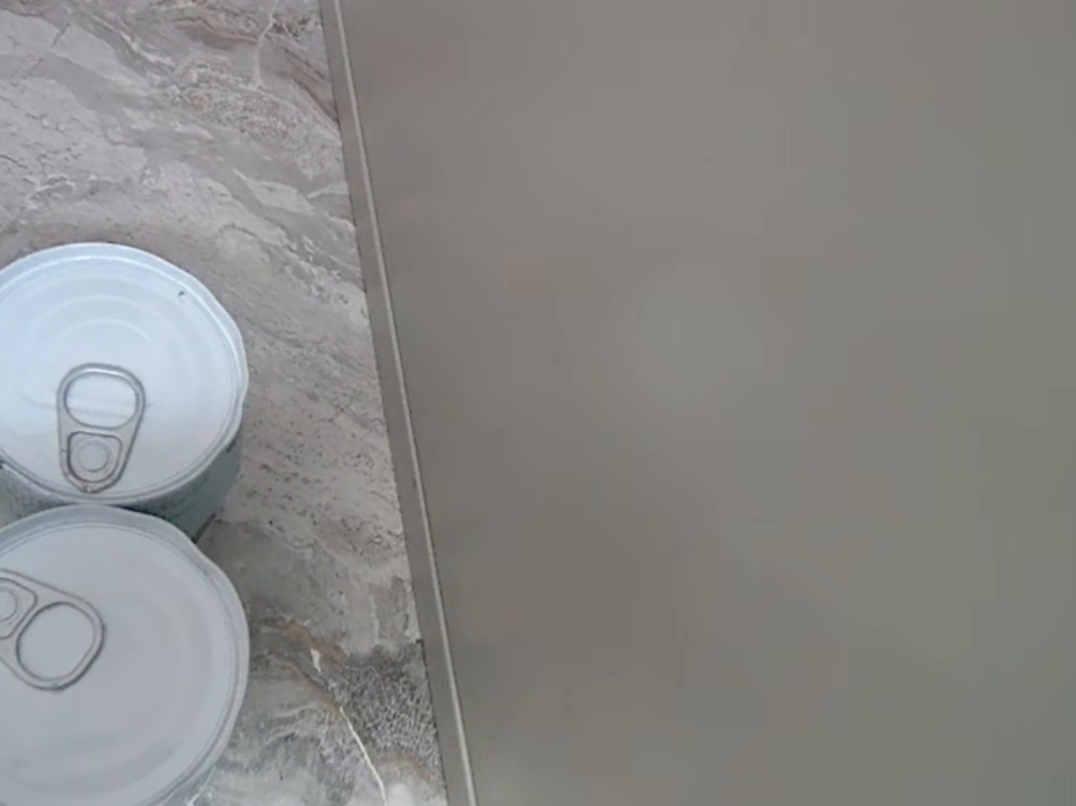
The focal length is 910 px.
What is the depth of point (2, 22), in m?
0.351
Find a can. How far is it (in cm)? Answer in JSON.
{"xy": [100, 367], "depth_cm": 24.6}
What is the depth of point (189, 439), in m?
0.248
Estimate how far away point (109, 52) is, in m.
0.362
